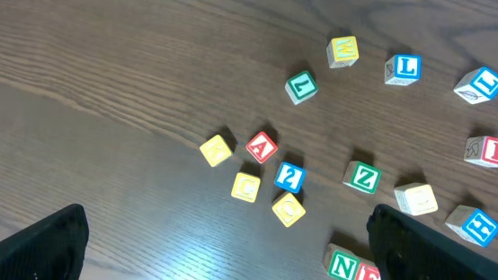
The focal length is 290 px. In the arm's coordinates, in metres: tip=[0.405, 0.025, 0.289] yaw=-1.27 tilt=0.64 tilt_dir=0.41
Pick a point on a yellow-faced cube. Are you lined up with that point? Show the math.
Yellow-faced cube: pixel (288, 208)
Going straight down, the gripper lands at: (242, 184)
Offset right in the image ≈ 0.054 m
Offset up in the image ≈ -0.027 m
Image right, in the arm's axes = (cos(yaw), sin(yaw)) = (cos(-1.27), sin(-1.27)) = (0.296, -0.955)
Image up, in the arm's axes = (-sin(yaw), cos(yaw)) = (0.955, 0.296)
Move = offset right * image right + offset up * image up = 0.054 * (0.296, -0.955) + (-0.027) * (0.955, 0.296) = (-0.010, -0.060) m
Target = tip + move = (0.405, 0.025) + (-0.010, -0.060) = (0.395, -0.035) m
Distance to move = sqrt((-0.010)^2 + (-0.060)^2) = 0.061 m
Lined up (within 0.02 m)? 0.061 >= 0.02, so no
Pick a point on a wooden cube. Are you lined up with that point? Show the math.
Wooden cube: pixel (413, 194)
Going straight down, the gripper lands at: (242, 184)
Offset right in the image ≈ 0.199 m
Offset up in the image ≈ -0.009 m
Image right, in the arm's axes = (cos(yaw), sin(yaw)) = (cos(-1.27), sin(-1.27)) = (0.296, -0.955)
Image up, in the arm's axes = (-sin(yaw), cos(yaw)) = (0.955, 0.296)
Move = offset right * image right + offset up * image up = 0.199 * (0.296, -0.955) + (-0.009) * (0.955, 0.296) = (0.050, -0.193) m
Target = tip + move = (0.405, 0.025) + (0.050, -0.193) = (0.455, -0.168) m
Distance to move = sqrt(0.050^2 + (-0.193)^2) = 0.199 m
Lined up (within 0.02 m)? 0.199 >= 0.02, so no
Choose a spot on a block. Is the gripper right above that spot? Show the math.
Block: pixel (479, 86)
Going straight down, the gripper lands at: (242, 184)
Offset right in the image ≈ 0.283 m
Offset up in the image ≈ 0.116 m
Image right, in the arm's axes = (cos(yaw), sin(yaw)) = (cos(-1.27), sin(-1.27)) = (0.296, -0.955)
Image up, in the arm's axes = (-sin(yaw), cos(yaw)) = (0.955, 0.296)
Move = offset right * image right + offset up * image up = 0.283 * (0.296, -0.955) + 0.116 * (0.955, 0.296) = (0.195, -0.236) m
Target = tip + move = (0.405, 0.025) + (0.195, -0.236) = (0.600, -0.211) m
Distance to move = sqrt(0.195^2 + (-0.236)^2) = 0.306 m
Lined up (within 0.02 m)? 0.306 >= 0.02, so no
